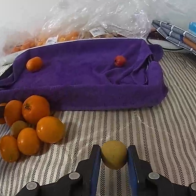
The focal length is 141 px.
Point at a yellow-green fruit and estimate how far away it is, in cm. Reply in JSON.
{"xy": [113, 154], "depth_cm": 10.6}
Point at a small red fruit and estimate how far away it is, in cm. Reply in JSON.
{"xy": [119, 61], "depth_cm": 25.4}
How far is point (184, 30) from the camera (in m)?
0.265
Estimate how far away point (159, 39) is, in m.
0.354
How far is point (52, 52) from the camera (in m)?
0.325
